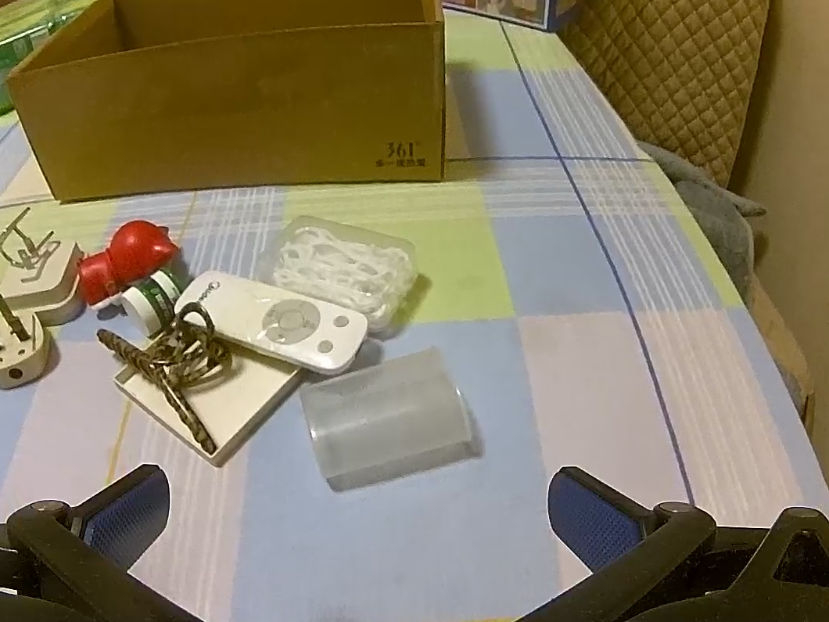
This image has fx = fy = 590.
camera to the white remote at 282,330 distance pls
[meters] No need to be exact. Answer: 0.31 meters
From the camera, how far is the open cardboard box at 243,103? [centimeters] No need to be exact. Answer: 39 centimeters
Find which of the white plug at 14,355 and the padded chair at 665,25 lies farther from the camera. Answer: the padded chair
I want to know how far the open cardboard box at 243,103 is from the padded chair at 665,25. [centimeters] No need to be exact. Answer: 68 centimeters
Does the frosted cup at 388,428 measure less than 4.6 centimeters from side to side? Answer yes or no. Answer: no
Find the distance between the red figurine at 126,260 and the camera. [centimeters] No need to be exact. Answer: 35 centimeters
